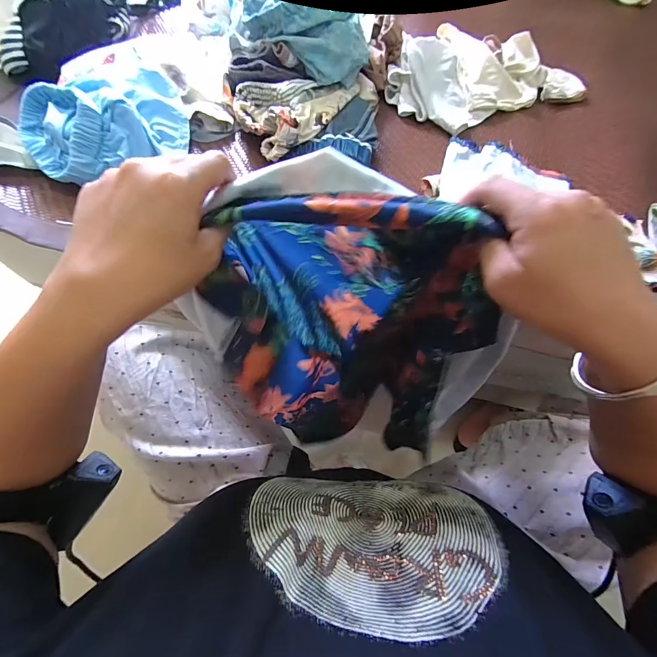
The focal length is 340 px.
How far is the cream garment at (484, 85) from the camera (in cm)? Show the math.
Opposite edges: (400, 115), (573, 74)
Physical size ≈ 34.5 cm
Size in pixels = √((573 - 400)² + (115 - 74)²) = 178 px
Distance from the camera = focal length × physical size / size in pixels = 340 × 34.5 / 178 = 65.9 cm
